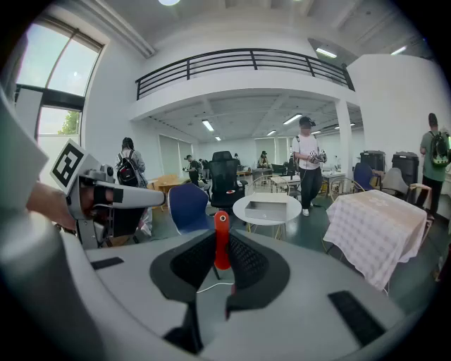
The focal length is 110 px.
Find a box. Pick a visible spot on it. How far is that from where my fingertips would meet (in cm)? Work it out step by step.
Where the fingertips would meet: at (217, 228), depth ≈ 10.7 cm
Box: at (263, 206), depth ≈ 67.6 cm
Forward = object depth - fingertip depth = 67.6 - 10.7 = 56.9 cm
Right of the fingertips ≈ 27.1 cm
Down from the fingertips ≈ 13.2 cm
Straight-line distance = √(forward² + right² + down²) = √(56.9² + 27.1² + 13.2²) = 64.4 cm
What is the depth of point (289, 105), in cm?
272.4
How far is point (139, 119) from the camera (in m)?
2.12
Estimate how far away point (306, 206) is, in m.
1.56
